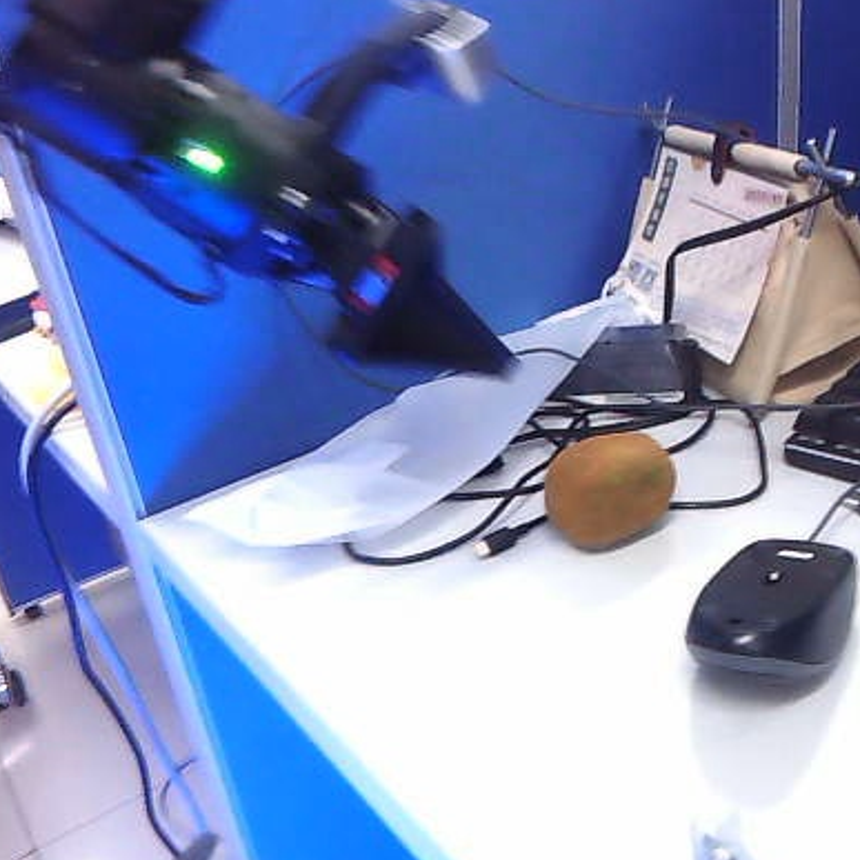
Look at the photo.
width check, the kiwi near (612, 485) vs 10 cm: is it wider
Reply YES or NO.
NO

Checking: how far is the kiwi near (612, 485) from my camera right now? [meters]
0.507

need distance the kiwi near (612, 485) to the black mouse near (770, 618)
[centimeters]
13.2

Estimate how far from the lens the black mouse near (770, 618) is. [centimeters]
39.9

